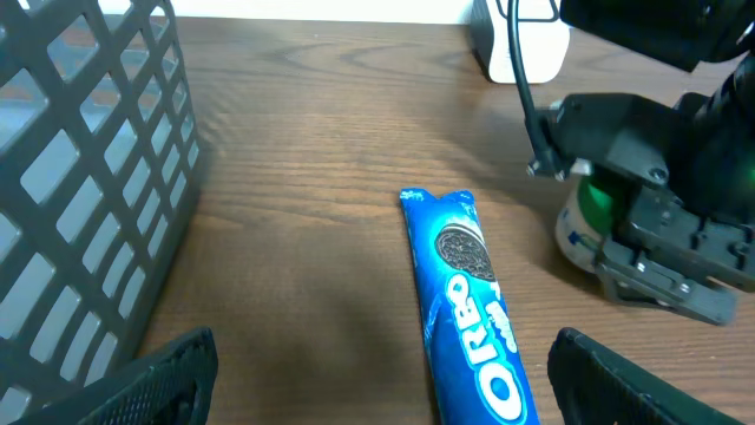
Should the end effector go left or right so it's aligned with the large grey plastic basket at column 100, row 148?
left

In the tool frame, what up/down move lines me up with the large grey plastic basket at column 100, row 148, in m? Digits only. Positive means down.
-0.029

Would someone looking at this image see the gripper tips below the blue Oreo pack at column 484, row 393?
No

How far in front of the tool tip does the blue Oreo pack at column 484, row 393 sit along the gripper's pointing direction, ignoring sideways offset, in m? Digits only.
0.069

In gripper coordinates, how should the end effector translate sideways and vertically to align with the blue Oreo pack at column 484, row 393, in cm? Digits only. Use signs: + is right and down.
[5.6, 10.3]

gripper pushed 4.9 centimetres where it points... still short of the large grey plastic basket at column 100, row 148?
Yes

